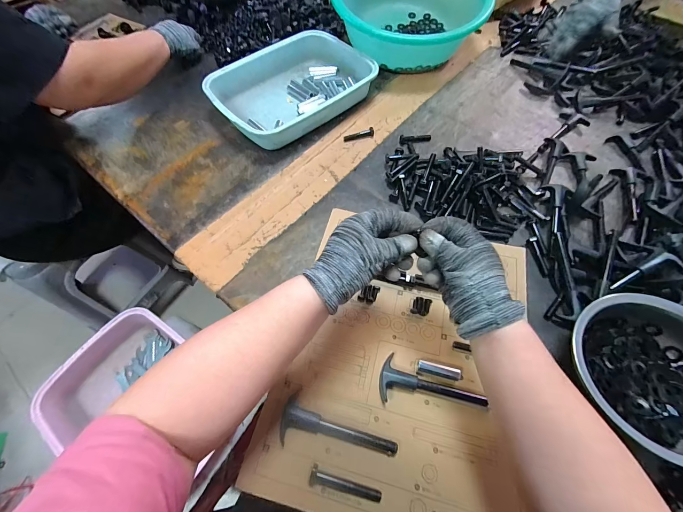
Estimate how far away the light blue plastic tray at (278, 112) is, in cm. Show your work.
Edge pixels: (233, 125), (363, 53)
True span ≈ 30.9 cm
Span in pixels = √((363 - 233)² + (125 - 53)²) = 149 px
Focal length ≈ 300 px
Depth = focal length · true span / span in pixels = 300 · 30.9 / 149 = 62.2 cm
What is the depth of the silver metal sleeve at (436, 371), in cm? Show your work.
Edge pixels: (416, 365), (462, 375)
True span ≈ 5.6 cm
Span in pixels = √((462 - 416)² + (375 - 365)²) = 47 px
Depth = focal length · true span / span in pixels = 300 · 5.6 / 47 = 35.7 cm
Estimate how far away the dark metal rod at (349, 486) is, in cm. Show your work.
Edge pixels: (310, 474), (380, 501)
True span ≈ 7.9 cm
Span in pixels = √((380 - 310)² + (501 - 474)²) = 75 px
Depth = focal length · true span / span in pixels = 300 · 7.9 / 75 = 31.6 cm
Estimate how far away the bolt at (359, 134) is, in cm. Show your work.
Edge pixels: (343, 141), (374, 130)
True span ≈ 6.4 cm
Span in pixels = √((374 - 343)² + (141 - 130)²) = 33 px
Depth = focal length · true span / span in pixels = 300 · 6.4 / 33 = 58.2 cm
